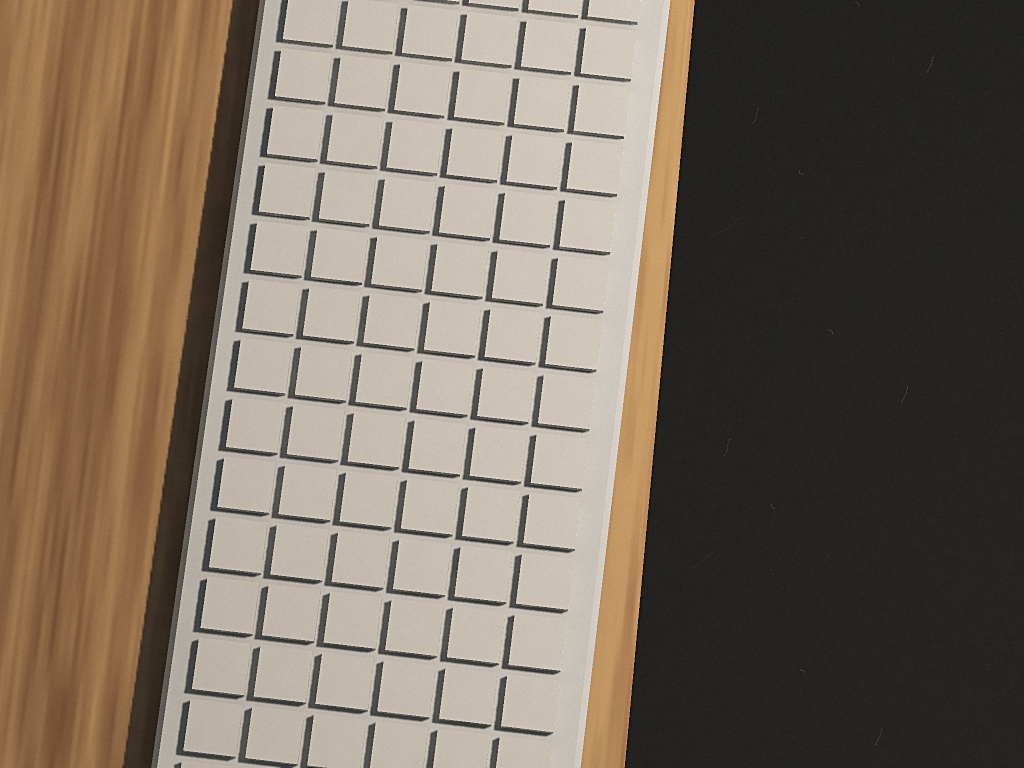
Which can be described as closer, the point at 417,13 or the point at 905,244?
the point at 417,13

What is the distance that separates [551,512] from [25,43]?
23.1 cm

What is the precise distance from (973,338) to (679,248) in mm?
164

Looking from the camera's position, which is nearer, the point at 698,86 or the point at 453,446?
the point at 453,446

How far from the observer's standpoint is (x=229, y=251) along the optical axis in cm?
122.5

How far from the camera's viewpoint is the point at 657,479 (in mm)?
2064

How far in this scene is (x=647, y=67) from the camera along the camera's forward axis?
1.238 m

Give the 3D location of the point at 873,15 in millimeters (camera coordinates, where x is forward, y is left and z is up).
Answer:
(2121, -196, 200)

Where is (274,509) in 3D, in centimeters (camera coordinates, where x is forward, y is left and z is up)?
(120.7, 7.3, -3.9)

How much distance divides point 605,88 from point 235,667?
217 mm

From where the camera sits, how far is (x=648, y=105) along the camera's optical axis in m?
1.235

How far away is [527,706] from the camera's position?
3.904 feet

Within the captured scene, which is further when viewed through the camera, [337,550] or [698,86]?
[698,86]

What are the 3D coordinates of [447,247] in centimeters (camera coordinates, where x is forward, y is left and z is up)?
(122.2, 2.0, 4.3)

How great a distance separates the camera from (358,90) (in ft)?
4.047

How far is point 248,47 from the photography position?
1255mm

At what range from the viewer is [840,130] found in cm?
210.6

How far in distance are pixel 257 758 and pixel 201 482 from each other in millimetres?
88

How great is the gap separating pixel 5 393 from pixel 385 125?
5.77 inches

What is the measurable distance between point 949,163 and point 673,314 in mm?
171

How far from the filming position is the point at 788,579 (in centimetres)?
205.2
